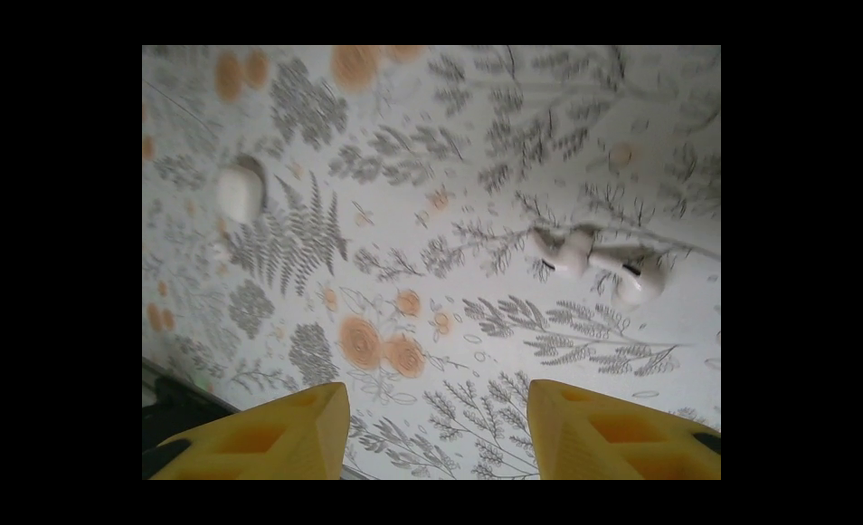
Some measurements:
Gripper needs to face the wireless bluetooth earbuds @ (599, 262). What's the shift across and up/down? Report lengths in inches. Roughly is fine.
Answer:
3 right; 0 up
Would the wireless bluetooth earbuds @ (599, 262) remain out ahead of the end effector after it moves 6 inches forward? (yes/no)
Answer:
No.
